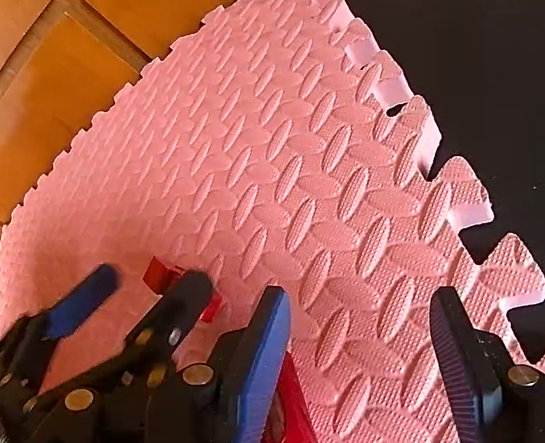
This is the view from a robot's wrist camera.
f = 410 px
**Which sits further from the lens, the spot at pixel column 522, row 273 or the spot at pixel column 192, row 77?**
The spot at pixel column 192, row 77

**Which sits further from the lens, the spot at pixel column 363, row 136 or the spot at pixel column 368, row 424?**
The spot at pixel column 363, row 136

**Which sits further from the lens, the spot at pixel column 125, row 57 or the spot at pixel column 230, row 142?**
The spot at pixel column 125, row 57

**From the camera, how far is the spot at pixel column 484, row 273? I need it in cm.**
14.8 cm

